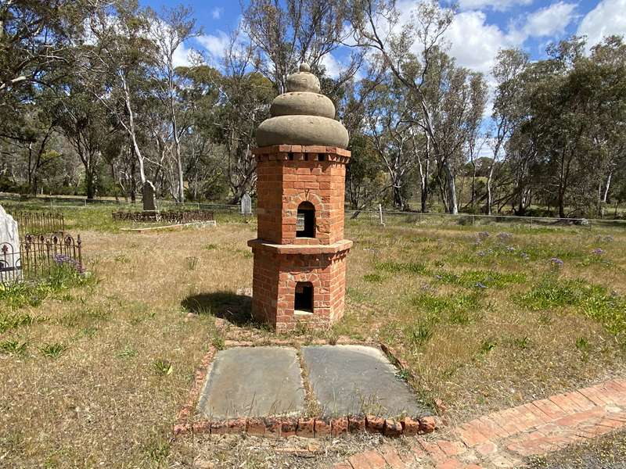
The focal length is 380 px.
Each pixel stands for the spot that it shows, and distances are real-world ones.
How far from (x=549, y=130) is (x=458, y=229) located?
15080 mm

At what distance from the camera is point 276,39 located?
86.8ft

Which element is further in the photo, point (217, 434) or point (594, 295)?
point (594, 295)

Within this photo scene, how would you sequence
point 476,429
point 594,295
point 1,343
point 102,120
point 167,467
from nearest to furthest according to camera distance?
point 167,467 < point 476,429 < point 1,343 < point 594,295 < point 102,120

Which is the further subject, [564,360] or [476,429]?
[564,360]

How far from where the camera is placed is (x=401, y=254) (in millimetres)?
13445

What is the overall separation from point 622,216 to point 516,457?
37.1m

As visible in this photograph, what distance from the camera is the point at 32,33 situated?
752 inches

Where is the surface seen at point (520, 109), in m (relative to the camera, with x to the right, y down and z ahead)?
(18.65, -11.27, 33.66)

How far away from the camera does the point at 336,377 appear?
189 inches

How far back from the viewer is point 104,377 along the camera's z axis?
15.2 feet

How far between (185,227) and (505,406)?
17579 mm

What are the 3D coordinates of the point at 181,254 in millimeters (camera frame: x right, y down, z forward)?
(-4325, 658, 12375)

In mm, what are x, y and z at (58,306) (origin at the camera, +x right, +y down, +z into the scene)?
(-4725, 1328, 6957)

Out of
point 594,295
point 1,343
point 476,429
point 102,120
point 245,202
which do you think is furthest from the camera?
point 102,120

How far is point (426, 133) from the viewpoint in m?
37.3

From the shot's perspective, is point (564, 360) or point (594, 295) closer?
point (564, 360)

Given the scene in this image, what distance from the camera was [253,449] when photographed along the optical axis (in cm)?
360

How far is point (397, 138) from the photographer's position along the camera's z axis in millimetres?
41312

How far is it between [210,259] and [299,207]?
602 centimetres

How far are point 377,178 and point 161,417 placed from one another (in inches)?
1823

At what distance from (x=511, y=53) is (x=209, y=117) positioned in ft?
94.8

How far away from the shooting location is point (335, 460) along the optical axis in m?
3.50
